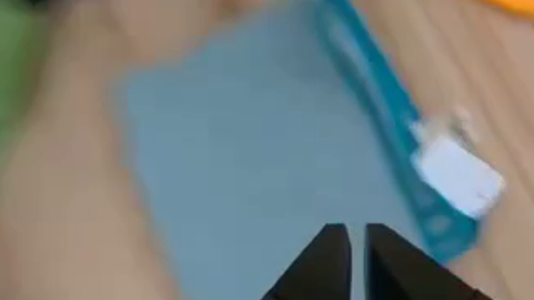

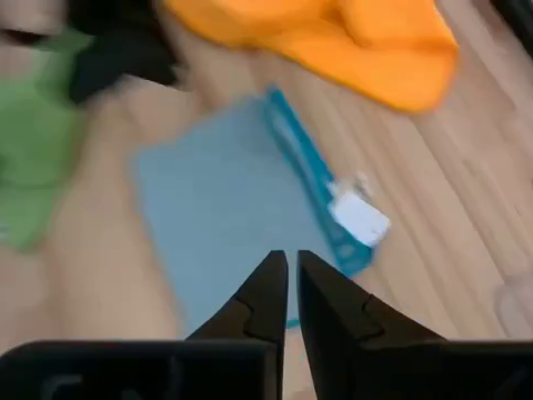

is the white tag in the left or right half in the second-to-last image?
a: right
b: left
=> a
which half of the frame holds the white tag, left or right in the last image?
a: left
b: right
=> b
